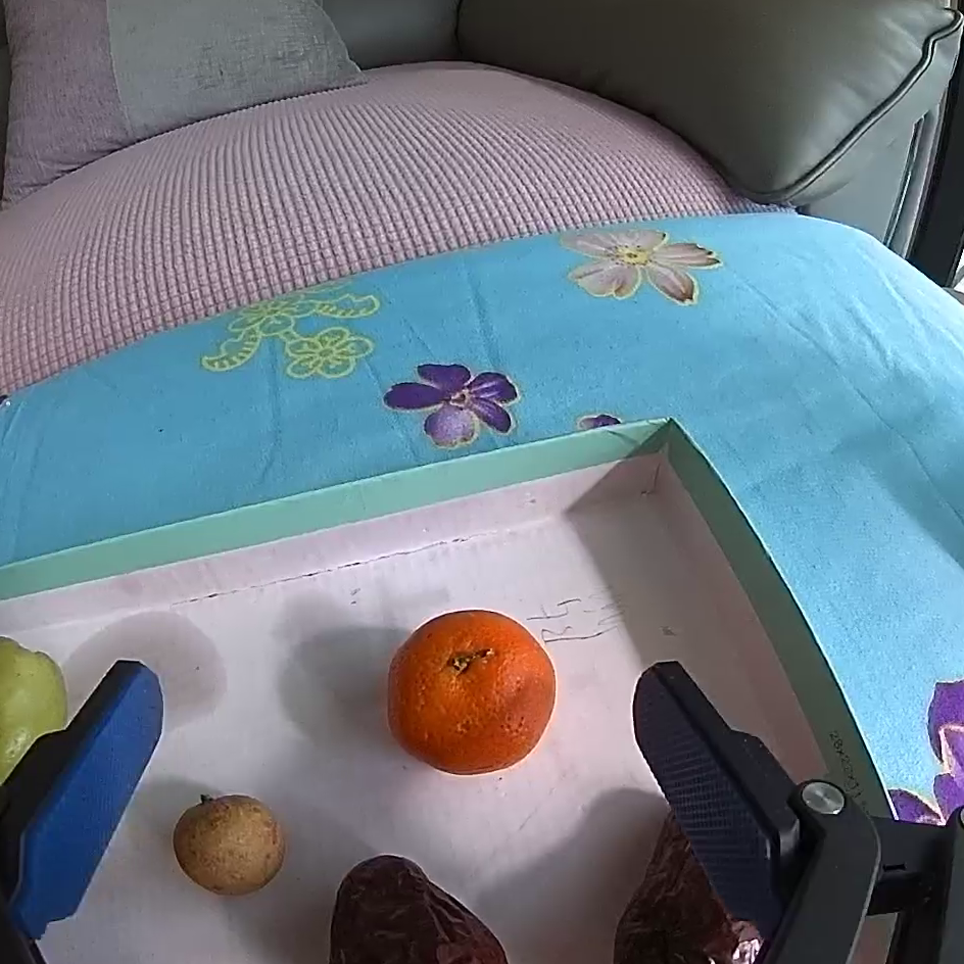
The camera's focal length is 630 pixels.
Exceeds 1 centimetre in width: the orange @ column 473, row 680?
Yes.
Which one's further back, the orange @ column 473, row 680 or the tray @ column 269, row 616? Reply in plain English.
Comparing the orange @ column 473, row 680 with the tray @ column 269, row 616, the object at greater depth is the tray.
